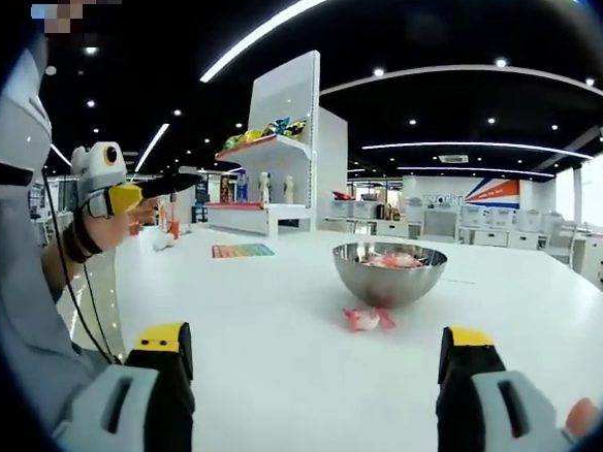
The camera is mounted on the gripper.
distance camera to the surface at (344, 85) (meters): 2.74
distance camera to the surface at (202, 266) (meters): 0.55
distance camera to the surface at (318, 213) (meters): 3.20
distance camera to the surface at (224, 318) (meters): 0.29
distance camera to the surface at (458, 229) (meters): 1.86
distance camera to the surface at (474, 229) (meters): 1.75
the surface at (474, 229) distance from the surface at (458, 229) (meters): 0.19
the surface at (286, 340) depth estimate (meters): 0.25
